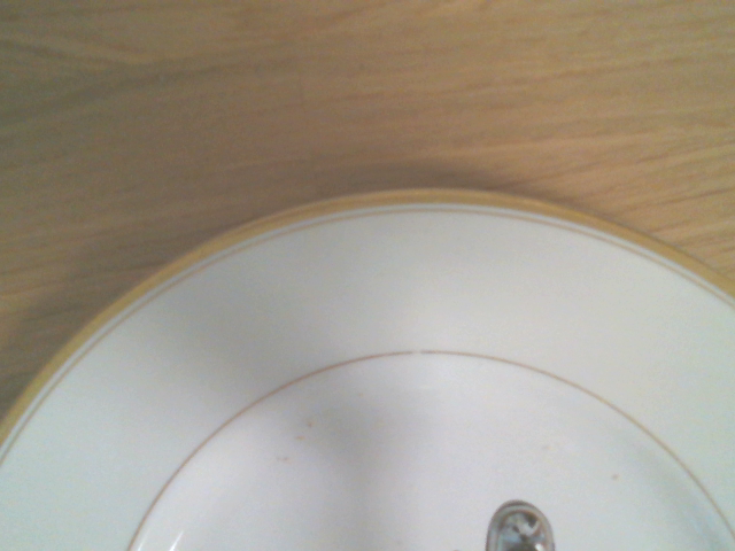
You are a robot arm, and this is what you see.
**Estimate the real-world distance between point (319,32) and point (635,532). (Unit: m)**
Looks like 0.153 m.

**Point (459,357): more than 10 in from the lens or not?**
No

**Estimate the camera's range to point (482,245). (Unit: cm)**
The depth is 16.8 cm.

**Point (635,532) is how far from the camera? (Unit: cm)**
It's roughly 18.1 cm from the lens.

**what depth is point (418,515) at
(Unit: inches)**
It's 7.1 in away.

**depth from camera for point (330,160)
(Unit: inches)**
Around 7.2 in.

